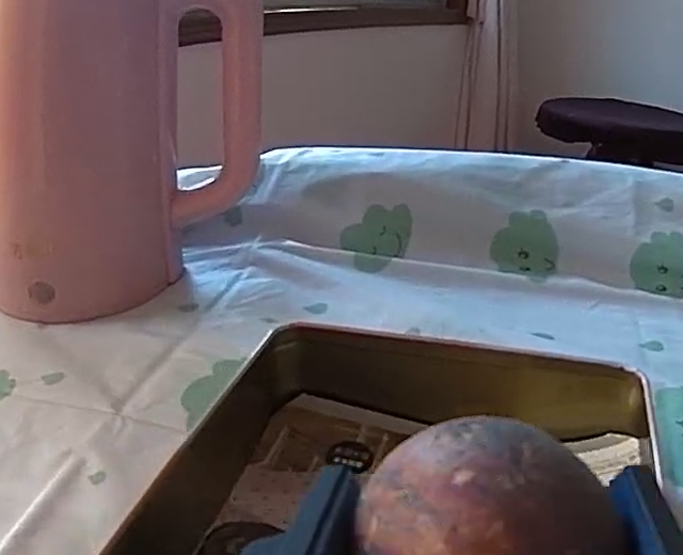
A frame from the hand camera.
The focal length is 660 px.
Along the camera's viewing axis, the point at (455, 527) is 0.087 metres out.
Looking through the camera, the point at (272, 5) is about 1.496 metres away.
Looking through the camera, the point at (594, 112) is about 1.999 metres away.
